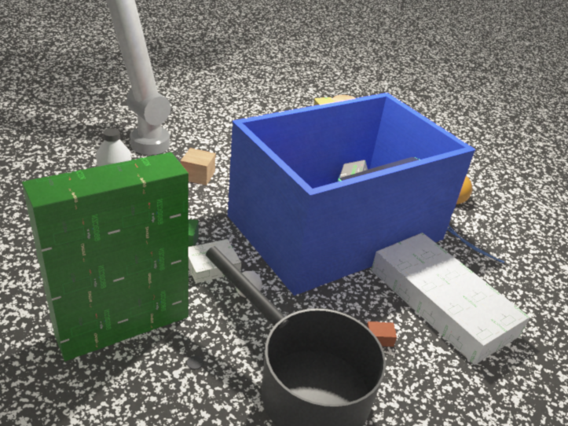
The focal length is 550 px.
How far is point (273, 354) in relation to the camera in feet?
2.743

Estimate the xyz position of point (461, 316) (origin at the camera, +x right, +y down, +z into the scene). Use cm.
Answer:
(29.8, 17.3, 92.3)

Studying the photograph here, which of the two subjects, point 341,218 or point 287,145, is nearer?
point 341,218

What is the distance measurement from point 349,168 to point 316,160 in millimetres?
76

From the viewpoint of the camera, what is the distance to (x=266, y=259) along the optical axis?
1.051 m

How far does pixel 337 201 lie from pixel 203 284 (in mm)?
287

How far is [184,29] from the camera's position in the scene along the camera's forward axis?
6.639 feet

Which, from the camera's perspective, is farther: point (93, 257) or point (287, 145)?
point (287, 145)

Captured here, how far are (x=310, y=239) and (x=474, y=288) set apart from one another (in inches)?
12.37

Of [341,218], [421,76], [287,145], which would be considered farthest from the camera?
[421,76]

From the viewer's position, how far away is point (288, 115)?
3.538 ft

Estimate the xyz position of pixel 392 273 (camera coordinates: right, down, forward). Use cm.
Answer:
(20.0, 11.2, 101.7)

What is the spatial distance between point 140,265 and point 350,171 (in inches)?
20.43

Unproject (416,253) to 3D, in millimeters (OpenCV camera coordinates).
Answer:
(252, 77, 1045)

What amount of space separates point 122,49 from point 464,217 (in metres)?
0.826

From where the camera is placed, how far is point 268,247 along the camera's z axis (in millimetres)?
1033

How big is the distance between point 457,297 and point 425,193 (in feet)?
0.662

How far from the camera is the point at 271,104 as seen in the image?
160.4 centimetres

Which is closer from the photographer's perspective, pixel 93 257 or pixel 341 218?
pixel 93 257

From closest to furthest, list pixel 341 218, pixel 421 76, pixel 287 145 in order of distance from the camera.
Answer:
1. pixel 341 218
2. pixel 287 145
3. pixel 421 76

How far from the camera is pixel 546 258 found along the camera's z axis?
45.47 inches

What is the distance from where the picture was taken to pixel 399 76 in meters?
1.886

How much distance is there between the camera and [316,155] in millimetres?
1183
